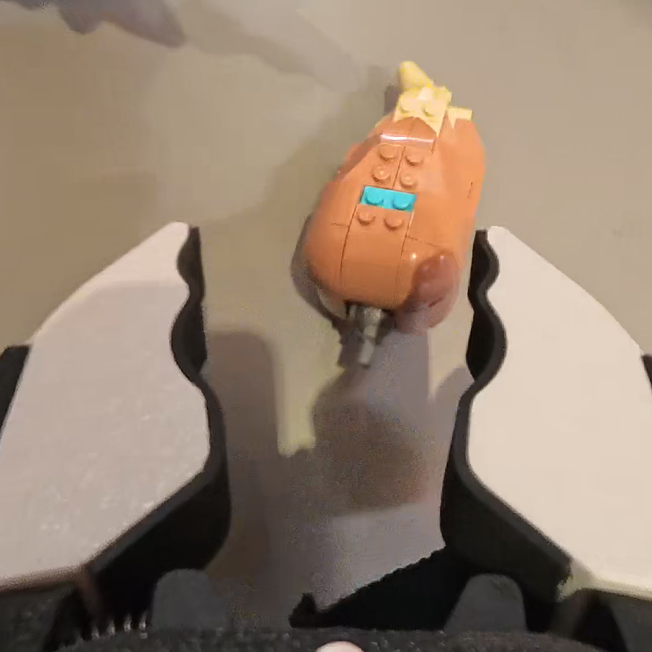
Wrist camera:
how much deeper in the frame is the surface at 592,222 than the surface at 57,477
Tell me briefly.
The surface at 592,222 sits 145mm further back.

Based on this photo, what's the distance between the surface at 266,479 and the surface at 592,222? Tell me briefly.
~150mm

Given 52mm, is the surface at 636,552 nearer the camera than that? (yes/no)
no

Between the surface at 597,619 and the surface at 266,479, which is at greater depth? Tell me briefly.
The surface at 266,479 is further.

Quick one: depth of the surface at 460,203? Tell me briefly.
About 177mm.

